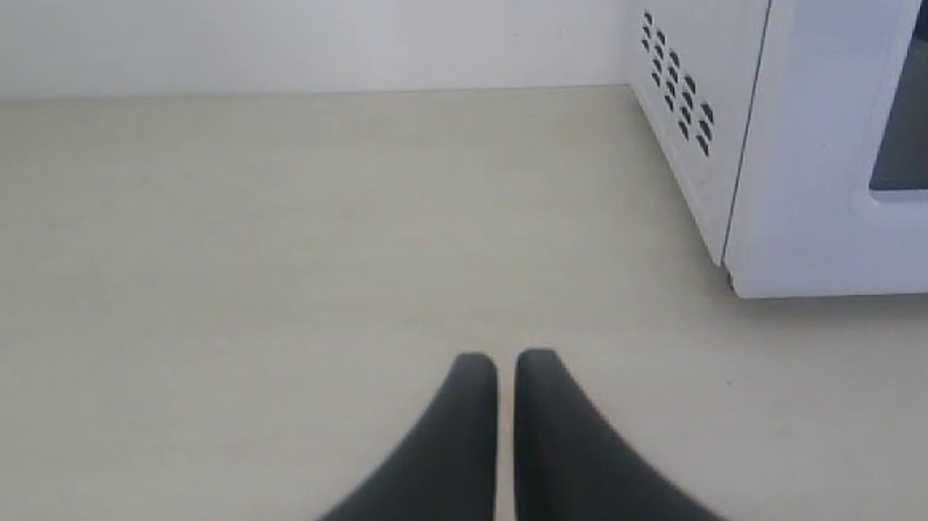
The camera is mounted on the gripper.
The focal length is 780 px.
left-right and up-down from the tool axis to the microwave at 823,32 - 12.9 cm right / 3.3 cm up.
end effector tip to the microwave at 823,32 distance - 26.9 cm.
